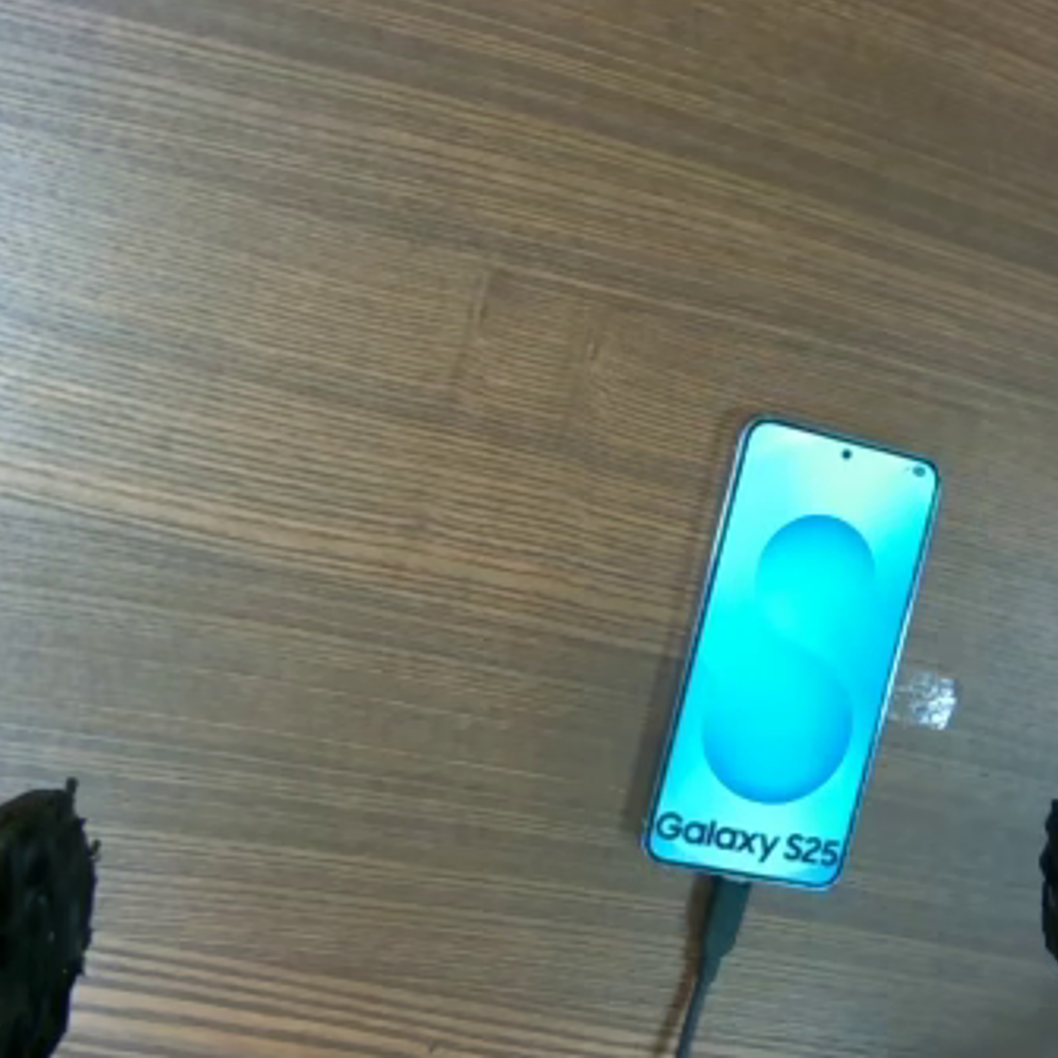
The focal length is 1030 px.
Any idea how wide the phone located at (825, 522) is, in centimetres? The phone located at (825, 522) is roughly 7.0 centimetres across.
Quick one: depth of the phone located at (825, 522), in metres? The depth of the phone located at (825, 522) is 0.328 metres.
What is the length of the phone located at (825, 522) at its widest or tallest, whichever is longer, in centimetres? At its longest, the phone located at (825, 522) measures roughly 14.6 centimetres.
